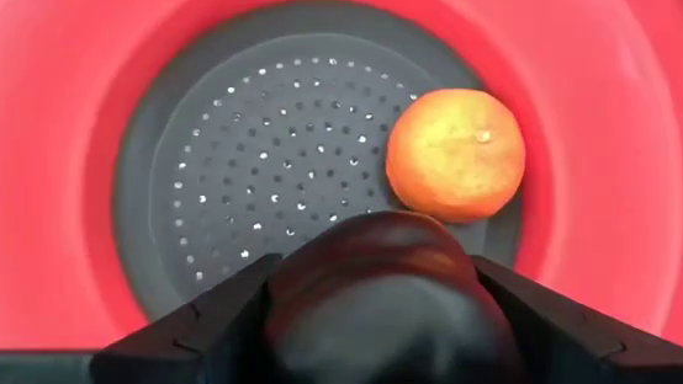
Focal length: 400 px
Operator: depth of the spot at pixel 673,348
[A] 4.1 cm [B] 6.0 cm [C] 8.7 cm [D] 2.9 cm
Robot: B
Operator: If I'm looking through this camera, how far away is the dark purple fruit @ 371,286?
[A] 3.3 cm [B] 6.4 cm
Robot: B
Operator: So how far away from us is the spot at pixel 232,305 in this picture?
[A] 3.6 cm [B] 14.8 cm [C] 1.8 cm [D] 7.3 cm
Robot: D
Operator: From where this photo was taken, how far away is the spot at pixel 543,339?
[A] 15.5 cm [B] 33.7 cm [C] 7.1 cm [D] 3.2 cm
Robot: C
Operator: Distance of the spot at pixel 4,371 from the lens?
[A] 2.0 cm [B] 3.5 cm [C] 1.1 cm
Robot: B
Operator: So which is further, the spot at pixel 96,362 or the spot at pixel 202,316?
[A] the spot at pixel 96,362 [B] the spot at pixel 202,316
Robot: B
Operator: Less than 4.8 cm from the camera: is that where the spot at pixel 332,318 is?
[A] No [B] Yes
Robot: A
